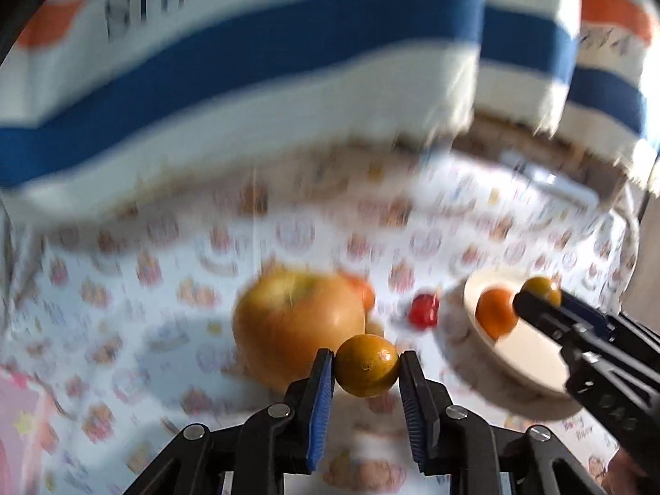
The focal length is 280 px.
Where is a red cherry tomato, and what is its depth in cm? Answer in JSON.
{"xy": [425, 306], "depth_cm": 25.3}
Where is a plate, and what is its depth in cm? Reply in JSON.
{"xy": [528, 356], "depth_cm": 23.7}
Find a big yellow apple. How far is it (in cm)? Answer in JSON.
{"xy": [289, 314], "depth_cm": 14.3}
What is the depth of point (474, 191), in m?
0.255
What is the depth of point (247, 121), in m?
0.137
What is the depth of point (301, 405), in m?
0.079
